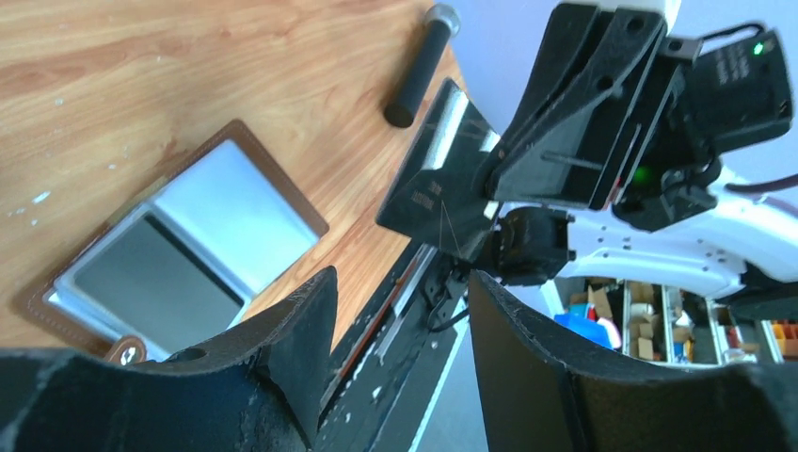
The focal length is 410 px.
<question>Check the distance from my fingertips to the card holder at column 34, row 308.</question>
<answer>Around 7 inches to the card holder at column 34, row 308.</answer>
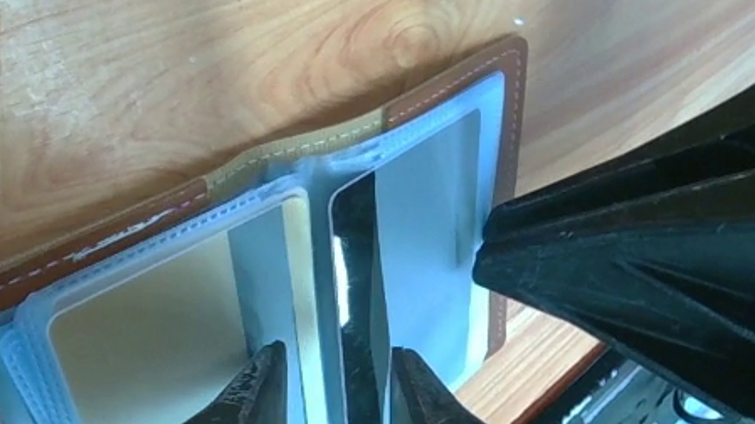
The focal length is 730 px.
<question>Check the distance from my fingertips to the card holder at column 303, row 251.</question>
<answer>Around 1 inch to the card holder at column 303, row 251.</answer>
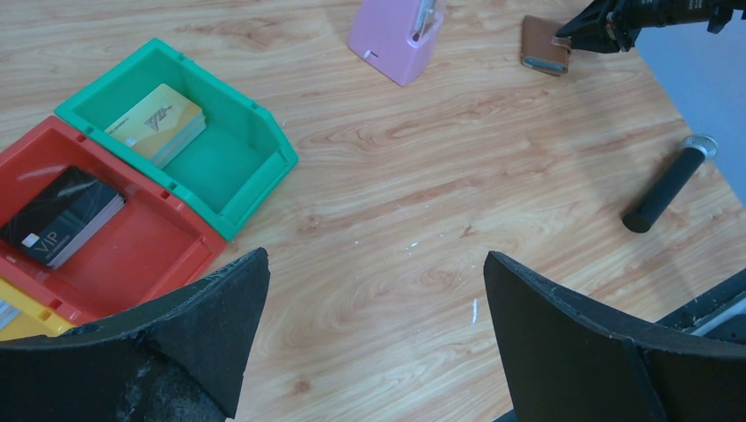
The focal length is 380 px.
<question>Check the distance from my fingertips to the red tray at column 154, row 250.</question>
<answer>Around 13 inches to the red tray at column 154, row 250.</answer>
